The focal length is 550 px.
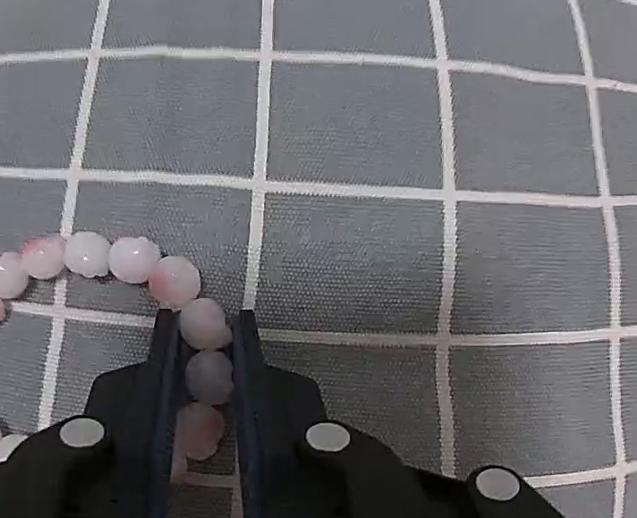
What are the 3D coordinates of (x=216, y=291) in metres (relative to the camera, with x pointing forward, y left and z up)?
(0.133, 0.025, -0.008)

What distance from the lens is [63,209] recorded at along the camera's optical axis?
133mm

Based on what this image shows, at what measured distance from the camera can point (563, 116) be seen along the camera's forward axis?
147mm

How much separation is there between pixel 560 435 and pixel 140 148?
0.440 feet

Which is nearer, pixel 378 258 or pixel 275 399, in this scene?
pixel 275 399

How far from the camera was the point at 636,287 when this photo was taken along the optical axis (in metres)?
0.14

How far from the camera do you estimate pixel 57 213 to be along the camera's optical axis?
0.435ft

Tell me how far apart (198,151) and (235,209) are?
0.02 m

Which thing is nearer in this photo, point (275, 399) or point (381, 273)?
point (275, 399)

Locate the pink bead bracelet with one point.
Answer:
[54, 327]

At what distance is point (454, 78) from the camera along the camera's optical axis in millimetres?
147

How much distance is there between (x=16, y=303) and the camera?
126 mm

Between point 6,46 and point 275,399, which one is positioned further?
point 6,46

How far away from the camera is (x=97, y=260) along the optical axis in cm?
12.7

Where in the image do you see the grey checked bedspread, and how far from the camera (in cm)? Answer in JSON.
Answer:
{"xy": [358, 41], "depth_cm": 14.7}

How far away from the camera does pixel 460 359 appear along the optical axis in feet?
0.44

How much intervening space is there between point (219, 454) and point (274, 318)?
0.115 ft

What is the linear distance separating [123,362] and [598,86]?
0.514ft

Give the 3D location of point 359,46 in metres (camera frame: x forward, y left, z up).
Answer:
(0.147, -0.013, 0.059)
